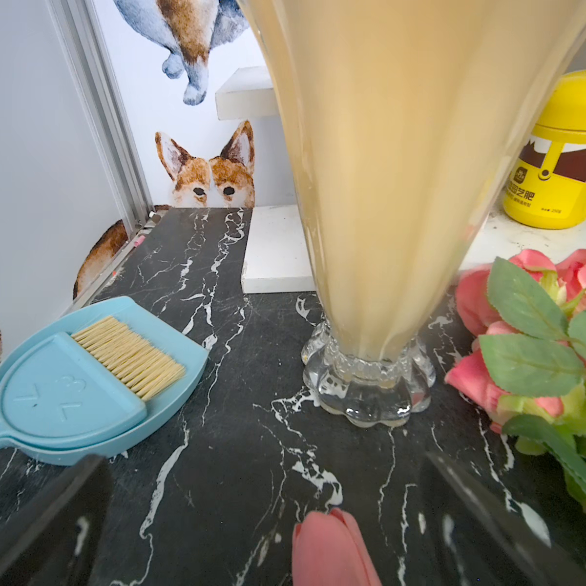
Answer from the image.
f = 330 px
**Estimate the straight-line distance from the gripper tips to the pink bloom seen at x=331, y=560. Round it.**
Distance is 0.07 m.

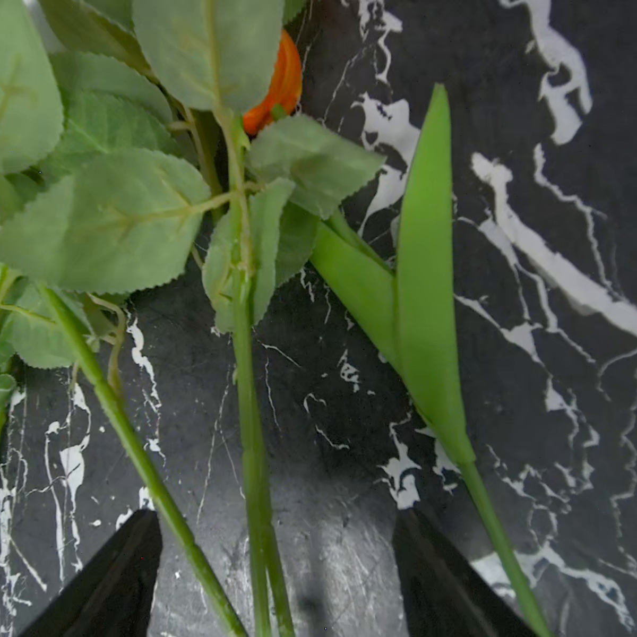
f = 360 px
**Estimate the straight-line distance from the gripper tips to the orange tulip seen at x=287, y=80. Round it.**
Distance is 0.13 m.

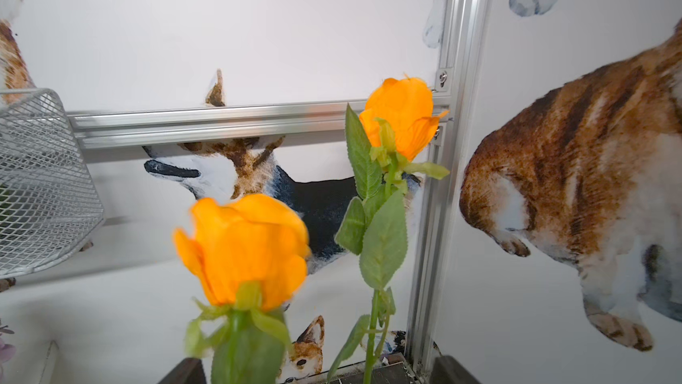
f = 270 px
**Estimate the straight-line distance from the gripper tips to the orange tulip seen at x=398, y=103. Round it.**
Distance is 0.17 m.

